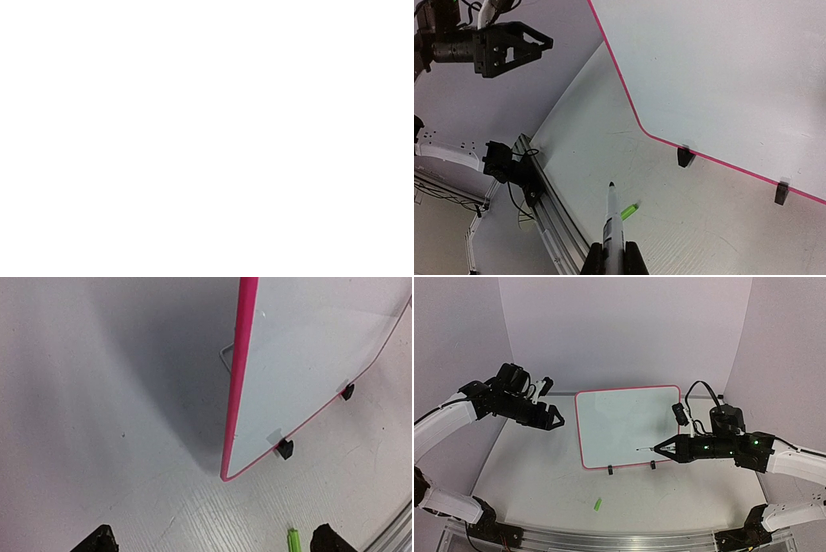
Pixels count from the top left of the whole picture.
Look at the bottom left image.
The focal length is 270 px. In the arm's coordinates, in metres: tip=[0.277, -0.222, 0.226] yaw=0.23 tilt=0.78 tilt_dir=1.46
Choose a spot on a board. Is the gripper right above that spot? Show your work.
Board: pixel (327, 319)
Going straight down, the gripper lands at: (158, 497)
Gap right in the picture ≈ 0.084 m
Gap up in the picture ≈ 0.123 m
Picture right, in the arm's axes = (cos(yaw), sin(yaw)) = (cos(0.23), sin(0.23)) = (0.974, 0.228)
Picture up, in the arm's axes = (-sin(yaw), cos(yaw)) = (-0.228, 0.974)
Move = gap right × picture right + gap up × picture up = 0.084 × (0.974, 0.228) + 0.123 × (-0.228, 0.974) = (0.054, 0.139) m
New position = tip + move = (0.277, -0.222) + (0.054, 0.139) = (0.331, -0.083) m
Length of the move = √(0.054² + 0.139²) = 0.149 m
Lined up (within 0.02 m)? 0.149 ≥ 0.02, so no
